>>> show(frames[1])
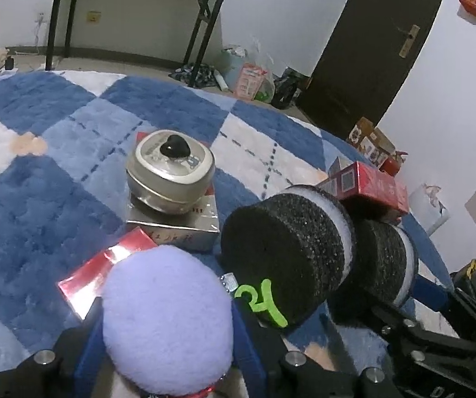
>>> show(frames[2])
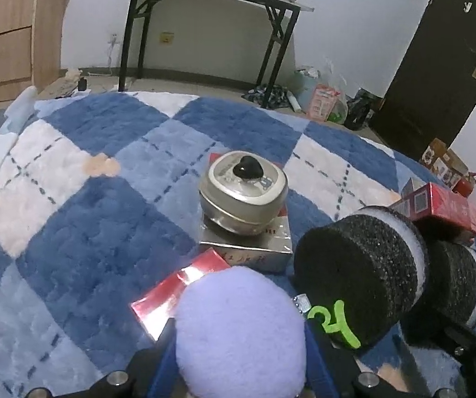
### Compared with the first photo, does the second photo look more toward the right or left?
left

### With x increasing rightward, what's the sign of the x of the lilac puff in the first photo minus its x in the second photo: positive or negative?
negative

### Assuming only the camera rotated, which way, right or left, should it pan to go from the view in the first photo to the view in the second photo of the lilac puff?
left

